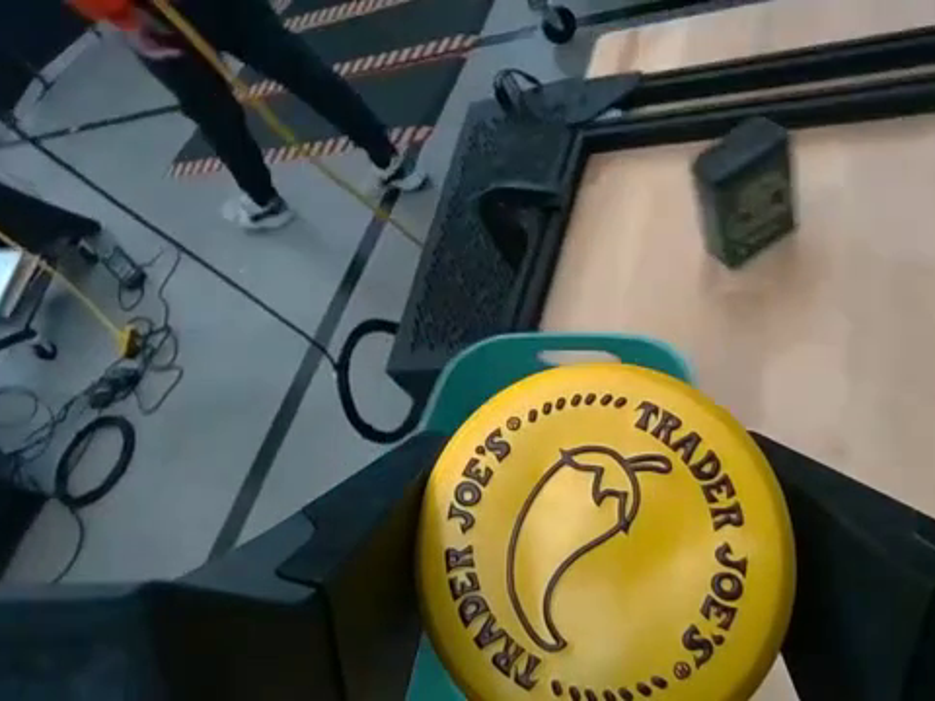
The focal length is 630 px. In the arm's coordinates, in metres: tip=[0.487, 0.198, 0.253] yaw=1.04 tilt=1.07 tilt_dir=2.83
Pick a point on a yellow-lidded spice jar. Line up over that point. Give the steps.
Yellow-lidded spice jar: pixel (608, 550)
Going straight down, the gripper lands at: (591, 466)
Offset right in the picture ≈ 0.008 m
Offset up in the picture ≈ -0.025 m
Picture right, in the arm's axes = (cos(yaw), sin(yaw)) = (cos(1.04), sin(1.04)) = (0.506, 0.862)
Picture up, in the arm's axes = (-sin(yaw), cos(yaw)) = (-0.862, 0.506)
Move = offset right * picture right + offset up * picture up = 0.008 * (0.506, 0.862) + (-0.025) * (-0.862, 0.506) = (0.026, -0.006) m
Target = tip + move = (0.487, 0.198) + (0.026, -0.006) = (0.513, 0.192) m
Length of the move = sqrt(0.026^2 + (-0.006)^2) = 0.027 m
Lined up before the move (within 0.02 m)? 0.027 >= 0.02, so no
